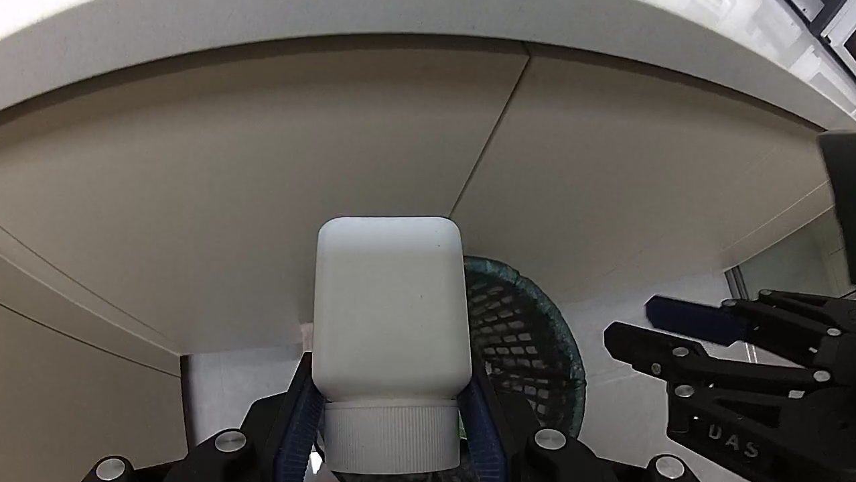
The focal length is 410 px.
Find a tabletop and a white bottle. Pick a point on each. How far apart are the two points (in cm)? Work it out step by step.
Tabletop: pixel (258, 1), depth ~ 12.4 cm
White bottle: pixel (392, 310), depth ~ 10.1 cm
Gap across the image ~ 11.9 cm
Depth gap = 12.4 - 10.1 = 2.3 cm
Total distance = sqrt(gap across the image**2 + depth gap**2) = sqrt(11.9**2 + 2.3**2) = 12.1 cm
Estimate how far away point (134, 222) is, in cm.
27.3
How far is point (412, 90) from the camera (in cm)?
21.0
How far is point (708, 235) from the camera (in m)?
0.584
